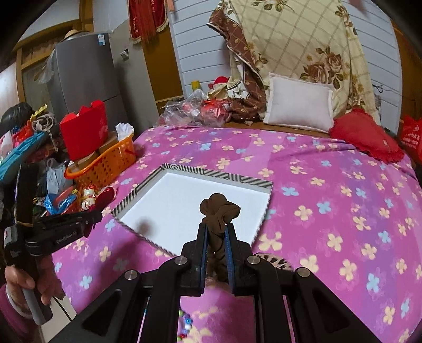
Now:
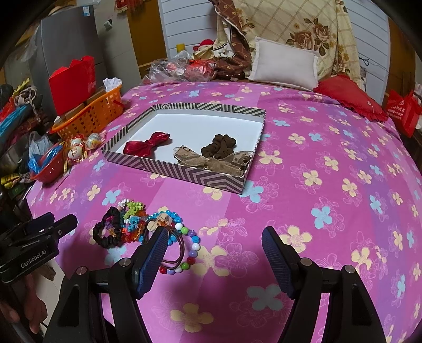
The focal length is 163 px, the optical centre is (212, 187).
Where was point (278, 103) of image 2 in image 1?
[290, 160]
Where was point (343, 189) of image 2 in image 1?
[340, 274]
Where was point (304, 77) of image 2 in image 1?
[319, 116]
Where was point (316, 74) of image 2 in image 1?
[331, 110]
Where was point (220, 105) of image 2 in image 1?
[227, 174]
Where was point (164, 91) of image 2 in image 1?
[178, 137]
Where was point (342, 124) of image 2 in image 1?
[356, 179]
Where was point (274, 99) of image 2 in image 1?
[286, 156]
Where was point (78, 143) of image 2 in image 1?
[91, 194]
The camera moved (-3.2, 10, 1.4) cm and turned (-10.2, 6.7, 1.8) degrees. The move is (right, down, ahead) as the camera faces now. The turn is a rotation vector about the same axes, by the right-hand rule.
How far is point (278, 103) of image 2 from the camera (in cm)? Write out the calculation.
Match in image 1: (290, 160)
Lens distortion: too large to triangulate
Depth ≈ 44.3 cm
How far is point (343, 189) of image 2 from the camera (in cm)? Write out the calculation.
Match in image 1: (340, 274)
Lens distortion: too large to triangulate
Depth ≈ 21.6 cm
